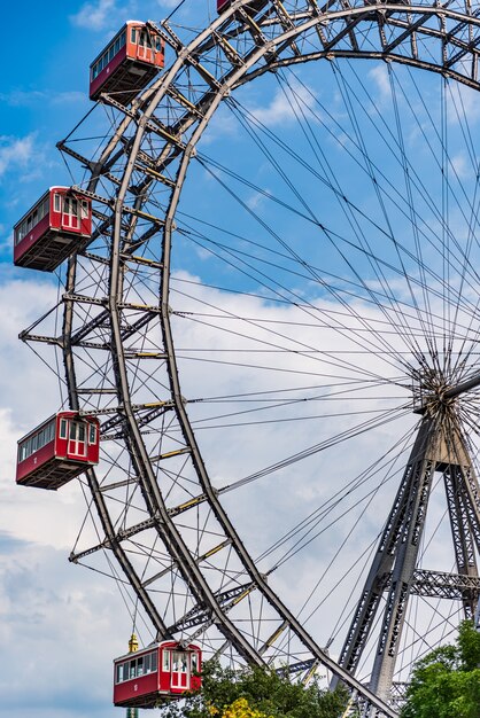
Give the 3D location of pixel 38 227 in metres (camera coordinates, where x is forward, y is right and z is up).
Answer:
(57.25, -6.60, 4.31)

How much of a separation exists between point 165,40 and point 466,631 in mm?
22230

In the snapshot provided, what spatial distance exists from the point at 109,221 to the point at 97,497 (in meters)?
9.13

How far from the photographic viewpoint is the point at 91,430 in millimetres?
55500

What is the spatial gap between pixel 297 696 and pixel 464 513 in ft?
33.7

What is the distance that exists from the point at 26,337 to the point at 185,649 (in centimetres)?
1183

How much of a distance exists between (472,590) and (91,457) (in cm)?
1438

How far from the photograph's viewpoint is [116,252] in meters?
54.9

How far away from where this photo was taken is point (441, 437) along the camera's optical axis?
60.2 metres

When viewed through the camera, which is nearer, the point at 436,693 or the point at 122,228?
the point at 436,693

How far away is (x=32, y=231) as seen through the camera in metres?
57.8

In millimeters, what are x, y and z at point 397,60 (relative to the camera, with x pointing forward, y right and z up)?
(63188, 5709, 10816)

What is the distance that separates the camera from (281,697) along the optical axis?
54188 millimetres

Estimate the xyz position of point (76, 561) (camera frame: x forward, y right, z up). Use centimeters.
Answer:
(5681, -532, -659)

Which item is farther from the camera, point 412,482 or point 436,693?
point 412,482

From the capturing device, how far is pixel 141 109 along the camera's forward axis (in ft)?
191

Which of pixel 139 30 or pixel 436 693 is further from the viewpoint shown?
pixel 139 30

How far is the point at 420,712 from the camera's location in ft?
161

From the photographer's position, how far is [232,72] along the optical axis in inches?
2290

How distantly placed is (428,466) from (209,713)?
1225cm

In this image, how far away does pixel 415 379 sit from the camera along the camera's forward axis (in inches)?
2340
